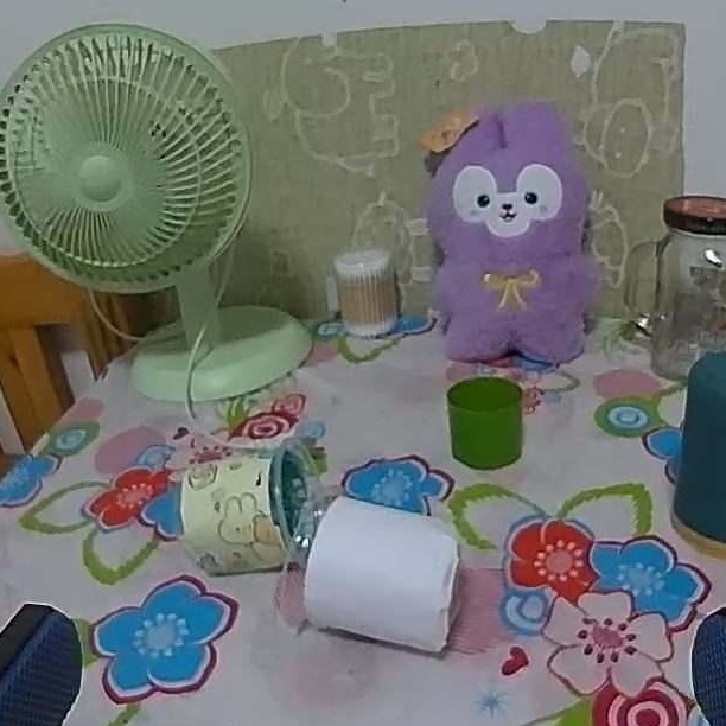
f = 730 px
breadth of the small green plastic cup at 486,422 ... 50 mm
